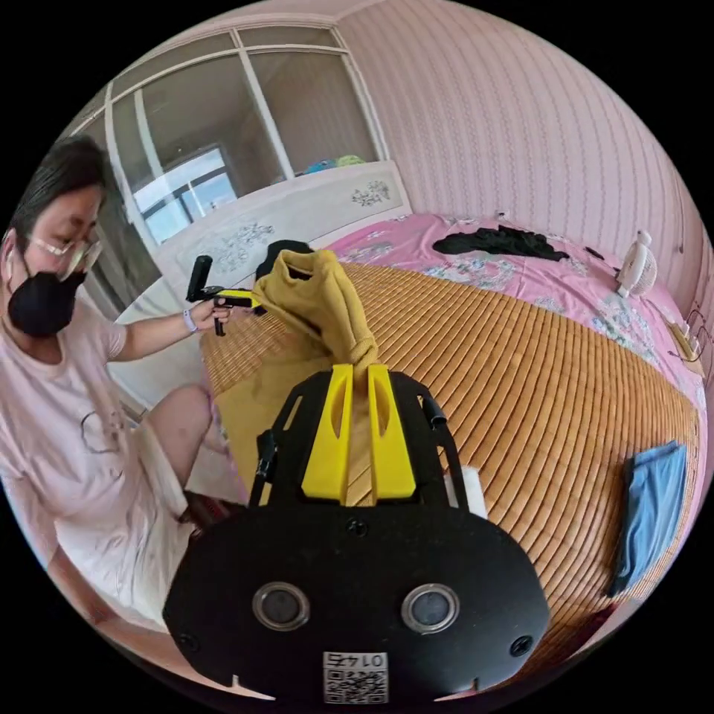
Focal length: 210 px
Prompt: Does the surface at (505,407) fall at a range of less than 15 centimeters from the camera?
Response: No.

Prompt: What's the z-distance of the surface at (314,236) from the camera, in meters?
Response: 1.234 meters.

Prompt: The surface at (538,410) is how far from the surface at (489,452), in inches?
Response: 5.5 inches.

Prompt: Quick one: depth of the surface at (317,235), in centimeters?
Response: 124.1 centimeters.

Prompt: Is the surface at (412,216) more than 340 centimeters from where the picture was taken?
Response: No.

